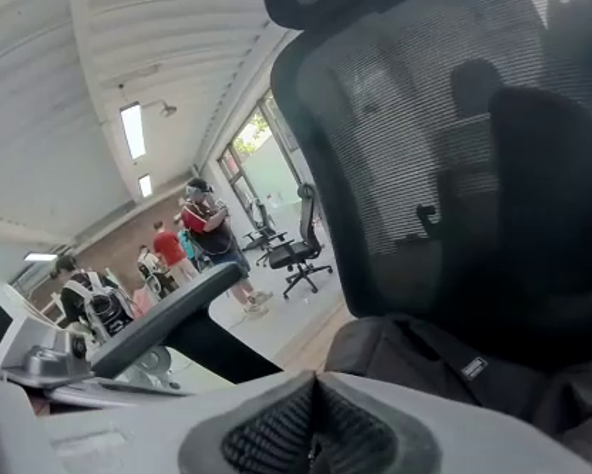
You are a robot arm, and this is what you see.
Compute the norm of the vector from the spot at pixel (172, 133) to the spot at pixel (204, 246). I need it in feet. Roughly 8.2 ft.
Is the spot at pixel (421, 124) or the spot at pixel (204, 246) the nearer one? The spot at pixel (421, 124).
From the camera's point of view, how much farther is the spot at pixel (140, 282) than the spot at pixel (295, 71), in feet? Roughly 14.0 ft.
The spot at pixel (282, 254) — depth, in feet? Roughly 7.3 ft.
